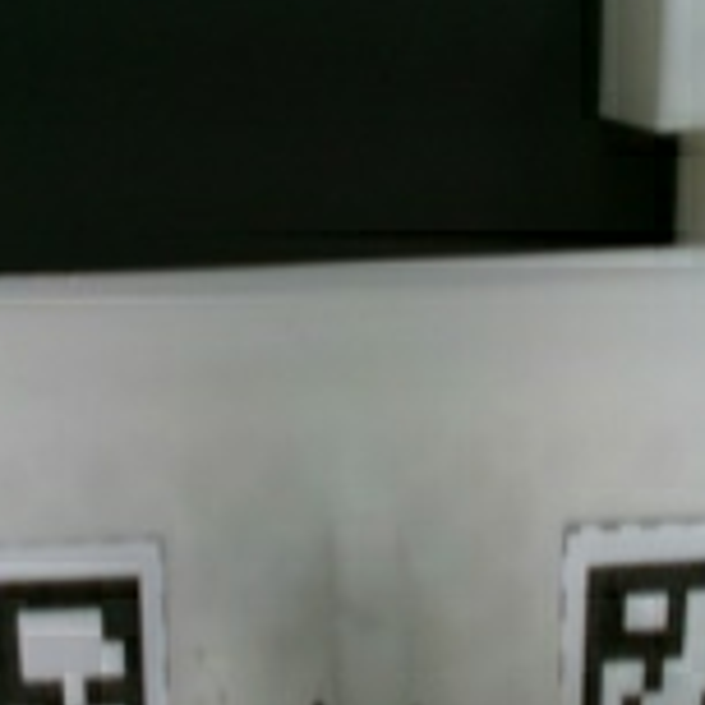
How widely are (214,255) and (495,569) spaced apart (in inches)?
2.68

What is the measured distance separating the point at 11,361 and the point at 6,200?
0.154ft

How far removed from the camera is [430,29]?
5.58 inches

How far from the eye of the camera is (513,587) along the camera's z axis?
0.114m

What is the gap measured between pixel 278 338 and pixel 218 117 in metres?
0.046

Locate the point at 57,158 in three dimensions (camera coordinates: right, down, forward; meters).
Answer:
(-0.059, -0.022, 0.146)

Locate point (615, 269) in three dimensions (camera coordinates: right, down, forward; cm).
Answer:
(3.9, -0.7, 10.9)

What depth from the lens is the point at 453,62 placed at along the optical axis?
0.142 meters

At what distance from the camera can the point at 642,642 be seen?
116 mm

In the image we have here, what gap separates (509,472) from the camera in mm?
112

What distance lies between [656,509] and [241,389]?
2.55 inches

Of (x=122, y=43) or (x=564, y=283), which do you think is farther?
(x=122, y=43)

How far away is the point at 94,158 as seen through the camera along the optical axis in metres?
0.146

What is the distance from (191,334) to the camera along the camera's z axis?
0.355 ft

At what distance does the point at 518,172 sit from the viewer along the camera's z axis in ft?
0.476

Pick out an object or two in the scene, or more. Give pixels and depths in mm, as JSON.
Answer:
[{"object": "panel", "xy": [338, 430], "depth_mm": 111}]

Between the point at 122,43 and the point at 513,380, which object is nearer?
the point at 513,380
